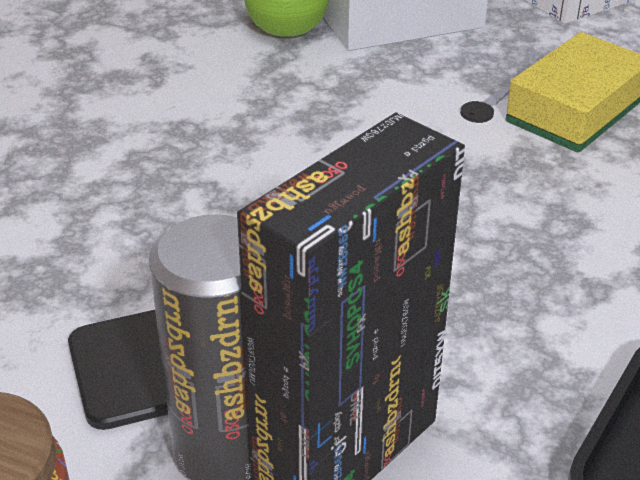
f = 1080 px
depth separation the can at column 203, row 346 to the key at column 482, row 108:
328 mm
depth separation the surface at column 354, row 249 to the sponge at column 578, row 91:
327 mm
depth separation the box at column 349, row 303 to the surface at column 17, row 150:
315 mm
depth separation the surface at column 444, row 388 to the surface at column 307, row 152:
171 mm
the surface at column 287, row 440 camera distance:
473 mm
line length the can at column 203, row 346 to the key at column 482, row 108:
395 mm
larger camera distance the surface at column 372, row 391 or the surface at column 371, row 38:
The surface at column 371, row 38
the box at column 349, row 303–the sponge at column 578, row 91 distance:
376 mm
